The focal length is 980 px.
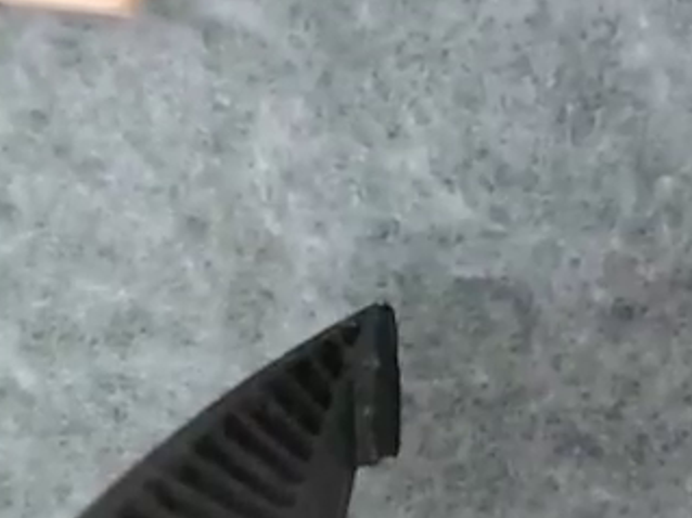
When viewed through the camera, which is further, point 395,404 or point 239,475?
point 395,404

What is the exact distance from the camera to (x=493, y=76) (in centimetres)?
12.9

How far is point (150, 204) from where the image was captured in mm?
129

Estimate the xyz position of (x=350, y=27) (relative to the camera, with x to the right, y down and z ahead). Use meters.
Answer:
(0.000, -0.030, 0.127)

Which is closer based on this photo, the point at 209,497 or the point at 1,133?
the point at 209,497

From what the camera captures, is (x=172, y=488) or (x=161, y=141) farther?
(x=161, y=141)

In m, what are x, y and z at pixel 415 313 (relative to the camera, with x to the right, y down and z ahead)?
(0.009, 0.007, 0.133)

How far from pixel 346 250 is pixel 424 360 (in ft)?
0.060

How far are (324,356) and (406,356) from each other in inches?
0.86

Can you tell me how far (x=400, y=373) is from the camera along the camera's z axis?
5.22 inches

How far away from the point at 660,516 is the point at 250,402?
6.7cm

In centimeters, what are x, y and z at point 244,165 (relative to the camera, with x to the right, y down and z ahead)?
(-1.3, -1.2, 12.9)

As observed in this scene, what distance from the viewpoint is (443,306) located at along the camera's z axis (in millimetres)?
133

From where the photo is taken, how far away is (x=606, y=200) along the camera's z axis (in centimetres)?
13.2

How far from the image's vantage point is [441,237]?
0.132 meters

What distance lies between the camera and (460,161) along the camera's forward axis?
13.1cm

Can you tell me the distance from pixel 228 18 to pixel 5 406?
56 mm

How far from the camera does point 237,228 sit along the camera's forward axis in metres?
0.130

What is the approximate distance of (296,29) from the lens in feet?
0.415
